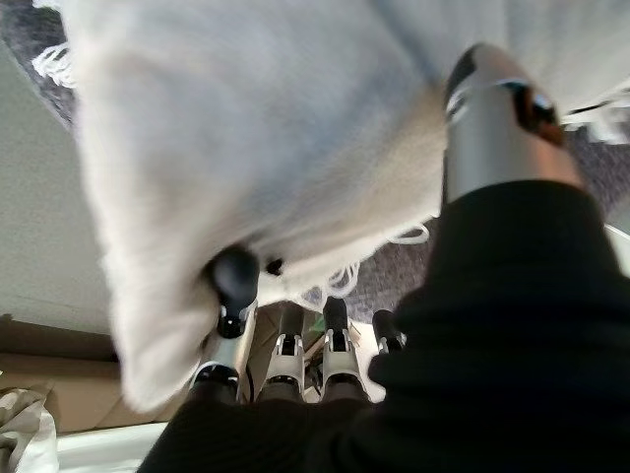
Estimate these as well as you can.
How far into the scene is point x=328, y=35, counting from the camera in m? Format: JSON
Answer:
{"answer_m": 0.102}
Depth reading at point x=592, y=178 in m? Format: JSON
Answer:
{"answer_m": 0.381}
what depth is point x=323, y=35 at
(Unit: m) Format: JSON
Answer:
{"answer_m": 0.102}
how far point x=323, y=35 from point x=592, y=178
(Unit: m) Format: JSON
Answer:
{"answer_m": 0.446}
